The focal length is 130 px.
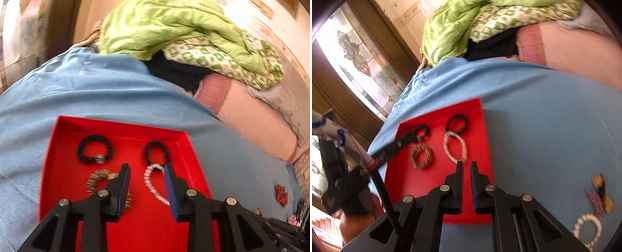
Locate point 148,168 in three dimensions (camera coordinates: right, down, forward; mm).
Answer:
(-11, 65, 199)

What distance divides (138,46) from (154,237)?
50.7cm

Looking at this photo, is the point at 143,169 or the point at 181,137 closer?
the point at 143,169

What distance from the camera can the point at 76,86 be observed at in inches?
10.81

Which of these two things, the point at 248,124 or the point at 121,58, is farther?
the point at 248,124

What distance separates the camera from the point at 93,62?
0.382 metres

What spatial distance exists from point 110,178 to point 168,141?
143mm

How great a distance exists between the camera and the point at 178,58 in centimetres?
45.4

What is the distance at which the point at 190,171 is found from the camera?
0.232 m

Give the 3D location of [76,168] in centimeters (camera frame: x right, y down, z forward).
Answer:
(-10.8, 5.8, 15.5)

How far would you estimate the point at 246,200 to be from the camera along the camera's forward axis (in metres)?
0.236

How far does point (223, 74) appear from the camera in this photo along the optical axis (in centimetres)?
45.3

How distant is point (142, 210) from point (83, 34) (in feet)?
3.501

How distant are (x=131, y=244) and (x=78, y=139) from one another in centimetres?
17.1

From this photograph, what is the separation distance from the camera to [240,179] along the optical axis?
0.918 feet

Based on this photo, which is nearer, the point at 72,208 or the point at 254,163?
the point at 72,208

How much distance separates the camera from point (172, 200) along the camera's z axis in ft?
0.256

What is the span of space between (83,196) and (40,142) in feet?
0.375

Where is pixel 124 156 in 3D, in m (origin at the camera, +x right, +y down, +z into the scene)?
(-0.048, 0.049, 0.203)

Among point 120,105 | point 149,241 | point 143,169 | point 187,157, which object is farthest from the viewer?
point 120,105

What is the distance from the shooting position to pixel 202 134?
0.356 m

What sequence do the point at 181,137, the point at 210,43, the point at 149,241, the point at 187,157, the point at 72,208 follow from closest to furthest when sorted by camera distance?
1. the point at 72,208
2. the point at 149,241
3. the point at 187,157
4. the point at 181,137
5. the point at 210,43

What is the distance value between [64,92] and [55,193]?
204 millimetres
